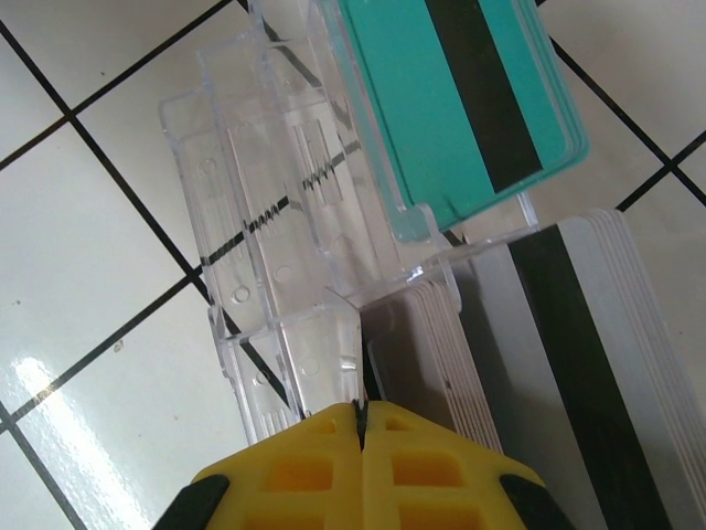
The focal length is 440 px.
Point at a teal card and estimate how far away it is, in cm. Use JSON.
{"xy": [462, 99], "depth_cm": 9.6}
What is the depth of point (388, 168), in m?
0.113
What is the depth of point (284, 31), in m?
0.211
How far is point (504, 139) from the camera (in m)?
0.092
